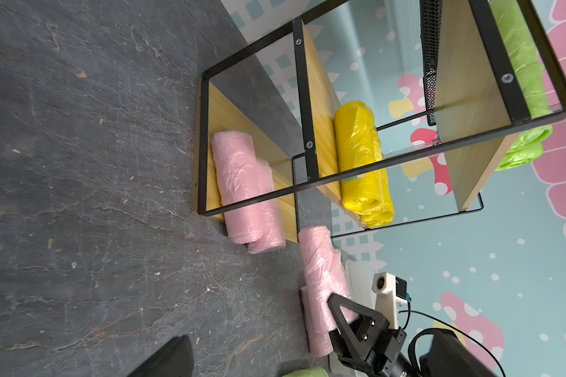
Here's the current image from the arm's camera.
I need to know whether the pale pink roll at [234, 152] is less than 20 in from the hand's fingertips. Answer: yes
